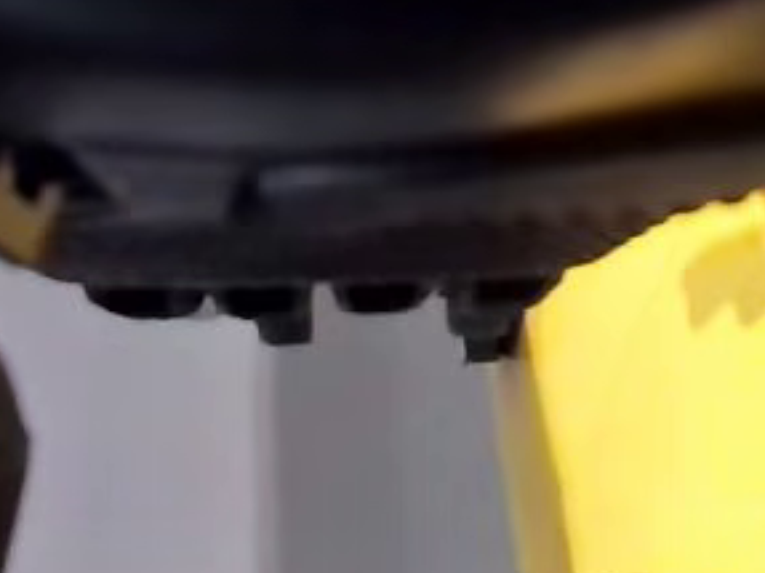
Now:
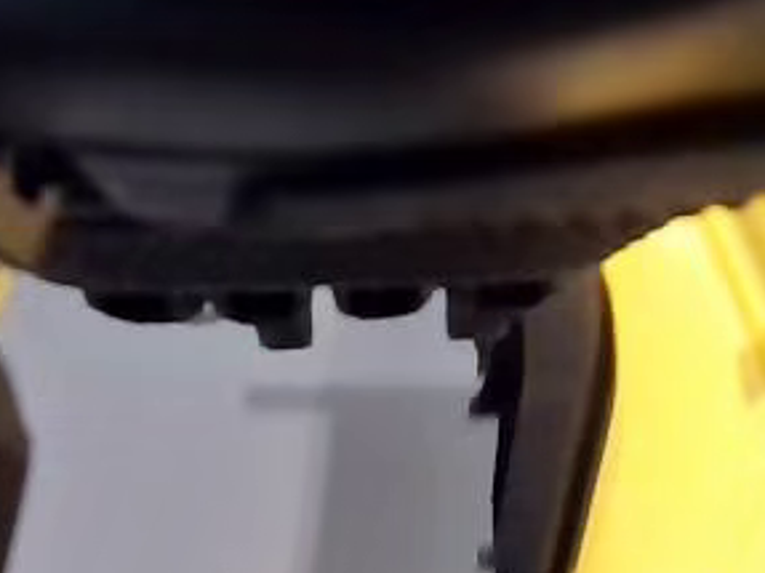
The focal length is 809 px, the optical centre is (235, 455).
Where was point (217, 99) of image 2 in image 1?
on the gripper
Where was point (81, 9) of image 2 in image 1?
on the gripper
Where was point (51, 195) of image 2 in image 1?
on the gripper
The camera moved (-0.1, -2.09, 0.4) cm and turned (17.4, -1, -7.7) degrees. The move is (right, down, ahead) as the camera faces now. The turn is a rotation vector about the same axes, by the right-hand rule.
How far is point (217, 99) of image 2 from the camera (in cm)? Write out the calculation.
In image 1: it moves with the camera, so can't triangulate
Depth by eye ≈ 5.0 cm
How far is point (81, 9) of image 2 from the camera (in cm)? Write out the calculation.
In image 1: it moves with the camera, so can't triangulate
Depth by eye ≈ 4.7 cm
